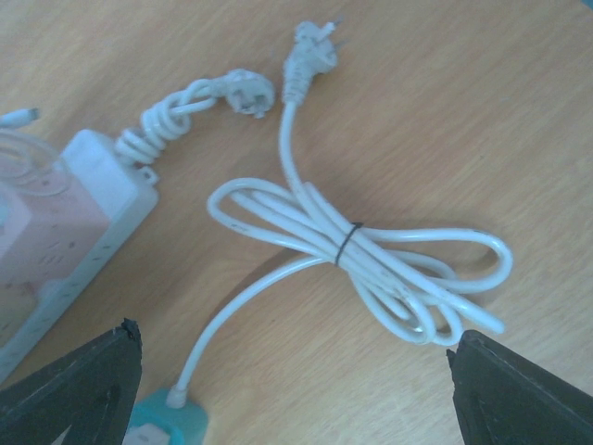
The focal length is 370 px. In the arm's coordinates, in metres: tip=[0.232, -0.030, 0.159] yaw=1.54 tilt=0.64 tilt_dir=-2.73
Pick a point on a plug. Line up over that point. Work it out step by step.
Plug: at (313, 55)
Where the gripper would land: (364, 298)
Offset right in the image ≈ -0.025 m
Offset up in the image ≈ 0.154 m
Image right, in the arm's axes = (cos(yaw), sin(yaw)) = (cos(1.54), sin(1.54)) = (0.031, 1.000)
Image up, in the arm's axes = (-sin(yaw), cos(yaw)) = (-1.000, 0.031)
Move = offset right * image right + offset up * image up = -0.025 * (0.031, 1.000) + 0.154 * (-1.000, 0.031) = (-0.155, -0.020) m
Target = tip + move = (0.232, -0.030) + (-0.155, -0.020) = (0.077, -0.050) m
Length of the move = sqrt((-0.155)^2 + (-0.020)^2) = 0.156 m
Already lined up (within 0.02 m)? 0.156 >= 0.02, so no
